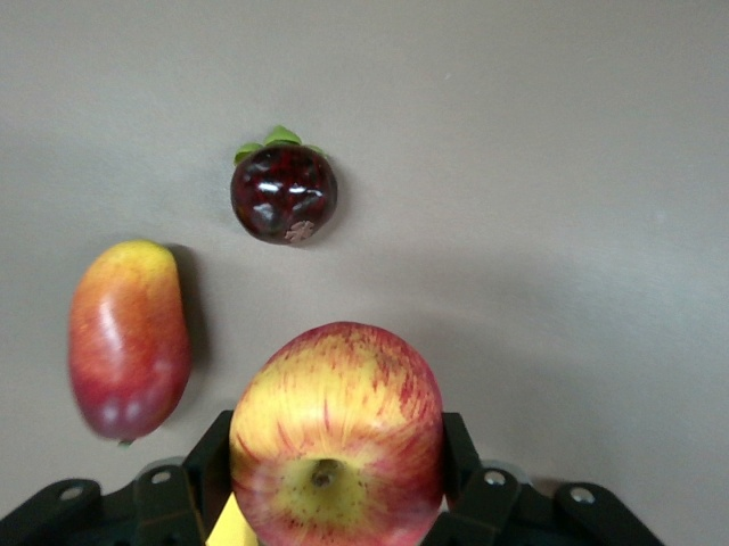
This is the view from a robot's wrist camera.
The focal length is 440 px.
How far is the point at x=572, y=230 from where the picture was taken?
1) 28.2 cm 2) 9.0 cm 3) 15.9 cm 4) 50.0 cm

1

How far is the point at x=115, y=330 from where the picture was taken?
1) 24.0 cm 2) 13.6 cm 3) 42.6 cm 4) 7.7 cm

1

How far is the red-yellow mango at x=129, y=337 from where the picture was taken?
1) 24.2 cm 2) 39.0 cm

1

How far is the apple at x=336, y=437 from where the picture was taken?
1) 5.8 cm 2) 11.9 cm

2

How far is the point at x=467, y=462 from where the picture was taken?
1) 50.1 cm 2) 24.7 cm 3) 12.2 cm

3

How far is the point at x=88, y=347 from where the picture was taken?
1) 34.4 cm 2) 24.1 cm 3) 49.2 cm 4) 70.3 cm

2

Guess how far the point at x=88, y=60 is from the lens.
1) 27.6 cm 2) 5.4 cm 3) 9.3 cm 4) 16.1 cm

1

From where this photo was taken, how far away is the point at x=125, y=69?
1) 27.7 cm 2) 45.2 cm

1

